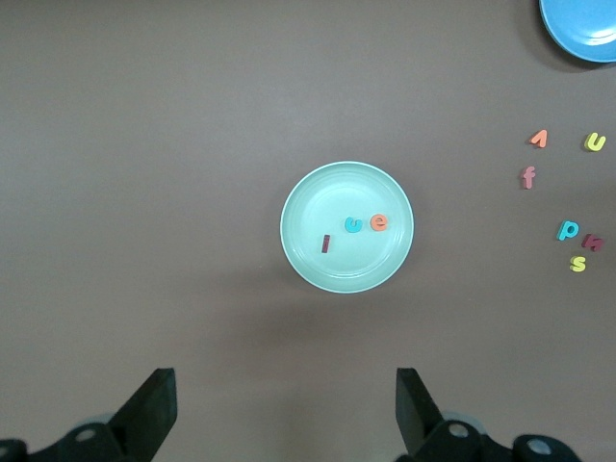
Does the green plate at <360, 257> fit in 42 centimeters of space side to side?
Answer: Yes
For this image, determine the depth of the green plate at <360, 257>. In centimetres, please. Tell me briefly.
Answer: 57.8 centimeters, roughly.
